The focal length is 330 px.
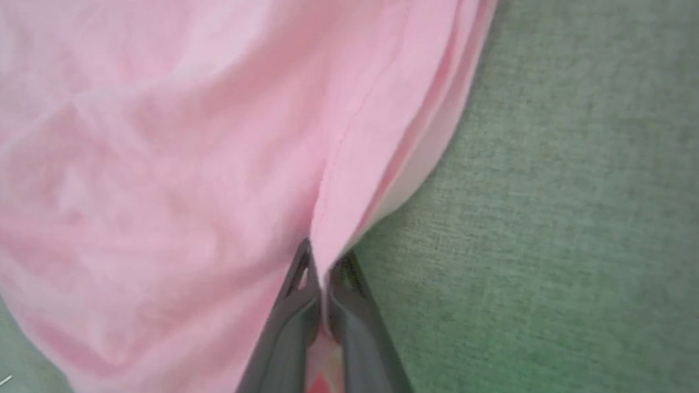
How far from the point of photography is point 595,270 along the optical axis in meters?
0.081

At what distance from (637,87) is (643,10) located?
2.0 cm

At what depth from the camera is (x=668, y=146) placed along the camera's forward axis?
7.9 centimetres

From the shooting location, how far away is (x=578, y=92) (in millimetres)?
84

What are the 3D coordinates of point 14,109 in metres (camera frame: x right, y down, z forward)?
(-0.155, -0.041, 0.136)

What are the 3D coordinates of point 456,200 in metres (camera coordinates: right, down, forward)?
(0.029, 0.001, 0.090)

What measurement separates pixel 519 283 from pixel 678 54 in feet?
0.220

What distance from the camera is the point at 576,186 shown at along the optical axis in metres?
0.083

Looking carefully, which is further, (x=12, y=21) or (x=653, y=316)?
(x=12, y=21)

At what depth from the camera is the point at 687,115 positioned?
7.9 cm

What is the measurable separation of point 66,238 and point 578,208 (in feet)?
0.605

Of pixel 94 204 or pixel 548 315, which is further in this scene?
pixel 94 204

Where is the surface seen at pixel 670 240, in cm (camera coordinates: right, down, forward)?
(7.5, 1.0, 7.8)

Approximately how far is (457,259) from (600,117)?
4.9 cm

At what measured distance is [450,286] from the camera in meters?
0.089

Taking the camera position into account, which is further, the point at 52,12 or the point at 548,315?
the point at 52,12

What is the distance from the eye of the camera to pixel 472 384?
88 millimetres

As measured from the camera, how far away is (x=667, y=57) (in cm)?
8.1

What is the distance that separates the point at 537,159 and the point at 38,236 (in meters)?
0.193

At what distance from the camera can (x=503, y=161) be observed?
0.087m
